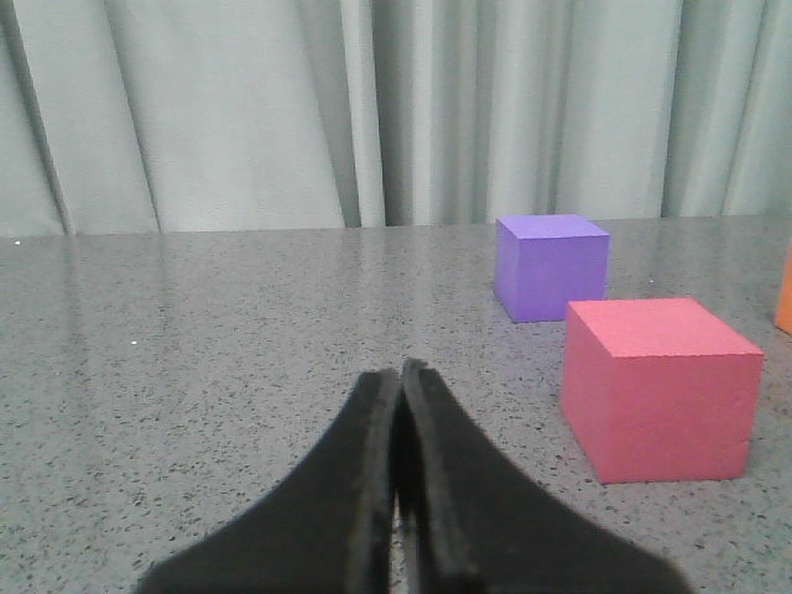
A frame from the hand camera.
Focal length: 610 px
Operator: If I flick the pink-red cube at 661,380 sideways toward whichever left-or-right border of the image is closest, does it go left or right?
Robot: right
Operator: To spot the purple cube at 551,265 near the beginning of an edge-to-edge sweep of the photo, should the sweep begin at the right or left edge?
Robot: right
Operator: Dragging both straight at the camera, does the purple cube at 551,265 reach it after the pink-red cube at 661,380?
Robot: yes
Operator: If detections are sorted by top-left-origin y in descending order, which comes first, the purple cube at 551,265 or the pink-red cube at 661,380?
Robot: the pink-red cube
